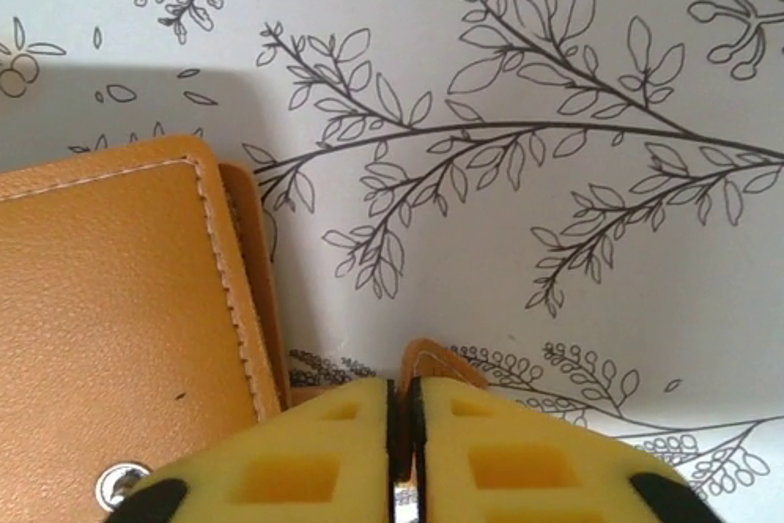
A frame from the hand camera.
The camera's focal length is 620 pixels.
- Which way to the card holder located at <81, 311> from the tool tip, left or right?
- Left, as far as I can tell.
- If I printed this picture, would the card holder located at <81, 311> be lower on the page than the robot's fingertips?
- No.
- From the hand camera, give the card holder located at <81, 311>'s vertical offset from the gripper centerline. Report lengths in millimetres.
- The card holder located at <81, 311> is 14 millimeters up.
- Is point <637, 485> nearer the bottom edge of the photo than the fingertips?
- Yes.
